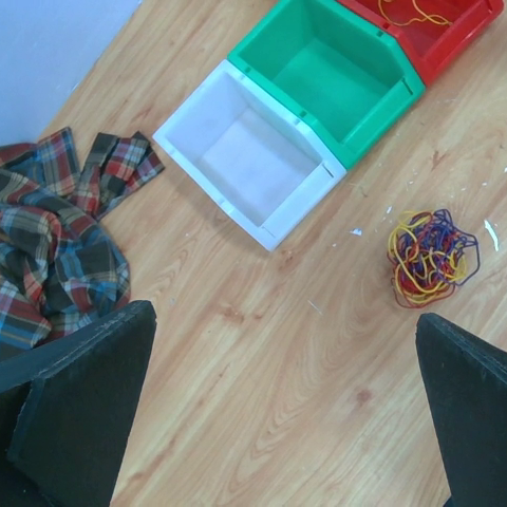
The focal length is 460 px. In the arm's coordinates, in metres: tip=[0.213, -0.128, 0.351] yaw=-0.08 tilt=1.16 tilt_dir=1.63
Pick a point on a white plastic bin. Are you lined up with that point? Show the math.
White plastic bin: pixel (250, 153)
Spot straight below the gripper: (388, 361)
Error right in the picture ≈ -0.154 m
Error up in the picture ≈ 0.248 m
Picture right, in the arm's axes = (cos(yaw), sin(yaw)) = (cos(-0.08), sin(-0.08)) = (0.997, -0.080)
Picture up, in the arm's axes = (-sin(yaw), cos(yaw)) = (0.080, 0.997)
Move = error right * picture right + error up * picture up = -0.154 * (0.997, -0.080) + 0.248 * (0.080, 0.997) = (-0.134, 0.260) m
Goal = tip + move = (0.213, -0.128) + (-0.134, 0.260) = (0.079, 0.132) m
Length of the move = sqrt((-0.134)^2 + 0.260^2) = 0.292 m
Lined up (within 0.02 m)? 0.292 >= 0.02, so no
